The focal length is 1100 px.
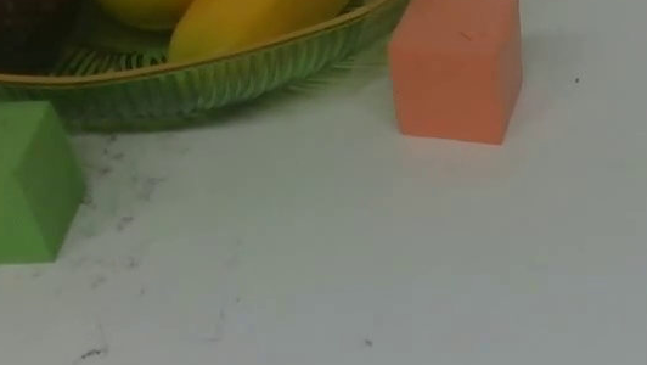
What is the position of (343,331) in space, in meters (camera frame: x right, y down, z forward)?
(0.005, 0.040, 0.300)

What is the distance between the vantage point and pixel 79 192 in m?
0.36

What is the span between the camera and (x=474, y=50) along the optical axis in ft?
1.10

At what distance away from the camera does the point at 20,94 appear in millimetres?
354

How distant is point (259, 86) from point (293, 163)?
2.8 cm

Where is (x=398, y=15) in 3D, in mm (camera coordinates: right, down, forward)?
(25, -56, 374)

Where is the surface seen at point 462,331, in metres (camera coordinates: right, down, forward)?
(0.037, 0.040, 0.293)

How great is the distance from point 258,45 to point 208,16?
1.31 inches

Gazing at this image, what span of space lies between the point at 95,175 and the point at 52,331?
68 mm

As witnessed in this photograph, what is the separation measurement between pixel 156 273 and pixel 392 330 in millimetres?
75

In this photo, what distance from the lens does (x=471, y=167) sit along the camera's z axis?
0.34 metres

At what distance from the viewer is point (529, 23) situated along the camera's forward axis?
40.6 cm

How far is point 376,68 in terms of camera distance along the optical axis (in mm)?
396

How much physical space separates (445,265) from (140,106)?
11.3cm

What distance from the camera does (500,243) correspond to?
0.32 m

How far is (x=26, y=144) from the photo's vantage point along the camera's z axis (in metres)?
0.33

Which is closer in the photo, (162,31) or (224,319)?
(224,319)

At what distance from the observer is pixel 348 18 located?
352 millimetres

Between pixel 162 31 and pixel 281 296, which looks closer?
pixel 281 296

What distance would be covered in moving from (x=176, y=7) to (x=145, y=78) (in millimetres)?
51
